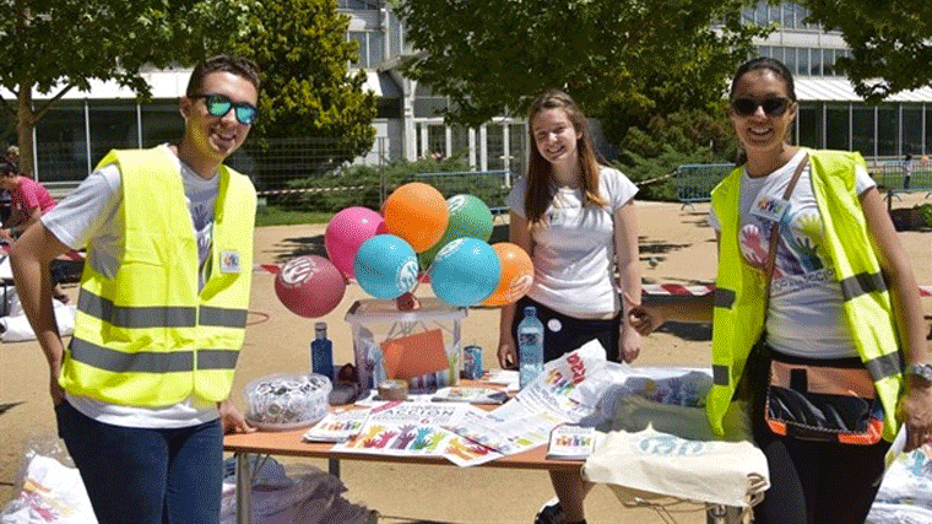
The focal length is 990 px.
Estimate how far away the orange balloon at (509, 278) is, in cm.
416.8
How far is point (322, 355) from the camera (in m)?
4.23
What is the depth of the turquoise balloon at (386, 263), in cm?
394.5
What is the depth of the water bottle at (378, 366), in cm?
415.2
